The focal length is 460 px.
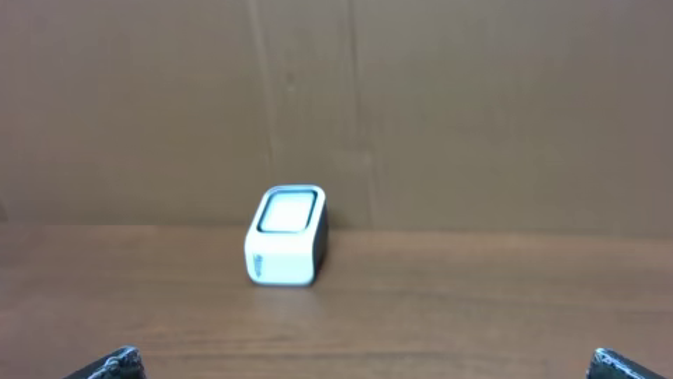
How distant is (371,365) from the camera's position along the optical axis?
1.415 feet

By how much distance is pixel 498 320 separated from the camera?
0.47 metres

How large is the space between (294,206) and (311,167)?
10.3 centimetres

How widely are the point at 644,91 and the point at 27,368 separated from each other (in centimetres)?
76.7

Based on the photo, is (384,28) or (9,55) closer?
(384,28)

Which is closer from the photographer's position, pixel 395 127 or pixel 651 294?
pixel 651 294

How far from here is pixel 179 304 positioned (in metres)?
0.57

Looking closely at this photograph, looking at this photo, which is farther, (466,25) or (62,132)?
(62,132)

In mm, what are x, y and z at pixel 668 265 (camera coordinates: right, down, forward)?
(400, 91, 517)

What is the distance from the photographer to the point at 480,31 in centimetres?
56.0

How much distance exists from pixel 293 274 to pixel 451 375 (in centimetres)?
23.8

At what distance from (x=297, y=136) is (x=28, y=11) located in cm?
47.9

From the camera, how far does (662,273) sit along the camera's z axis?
50.4 cm

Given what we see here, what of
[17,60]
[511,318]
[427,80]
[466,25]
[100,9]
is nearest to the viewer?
[511,318]

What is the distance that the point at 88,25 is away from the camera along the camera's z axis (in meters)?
0.73

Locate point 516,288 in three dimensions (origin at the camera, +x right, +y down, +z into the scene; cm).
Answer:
(21.2, 11.6, 51.5)

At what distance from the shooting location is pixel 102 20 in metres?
0.72

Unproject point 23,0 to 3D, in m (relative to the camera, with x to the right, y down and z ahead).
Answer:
(-0.492, -0.297, 0.749)

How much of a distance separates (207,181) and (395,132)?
329 mm

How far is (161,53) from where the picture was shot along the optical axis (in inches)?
27.88

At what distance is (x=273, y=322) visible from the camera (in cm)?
51.5

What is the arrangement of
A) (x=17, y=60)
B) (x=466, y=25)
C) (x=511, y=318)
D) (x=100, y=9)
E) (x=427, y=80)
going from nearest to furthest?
1. (x=511, y=318)
2. (x=466, y=25)
3. (x=427, y=80)
4. (x=100, y=9)
5. (x=17, y=60)

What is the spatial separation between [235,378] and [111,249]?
1.368 feet
